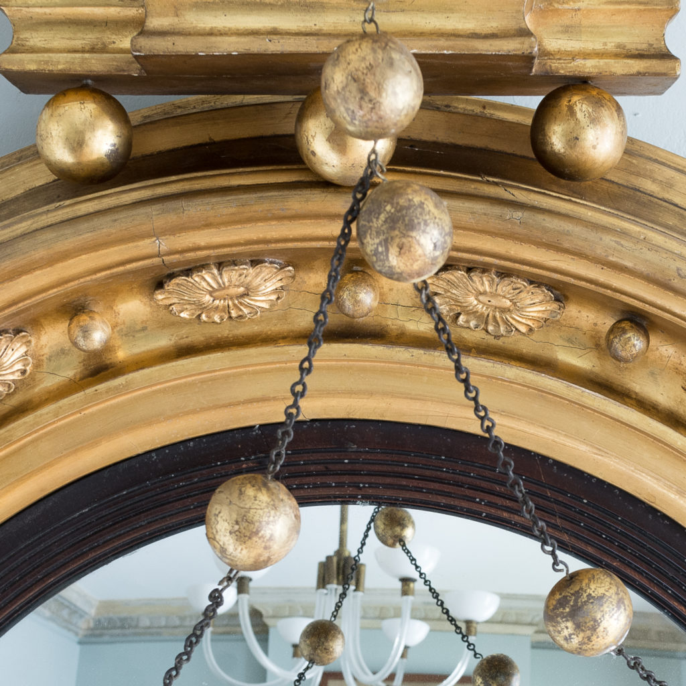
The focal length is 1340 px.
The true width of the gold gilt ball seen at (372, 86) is 3.7 centimeters.
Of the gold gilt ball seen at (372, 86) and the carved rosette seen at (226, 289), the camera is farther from the carved rosette.
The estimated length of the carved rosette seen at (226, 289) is 6.9 centimeters.
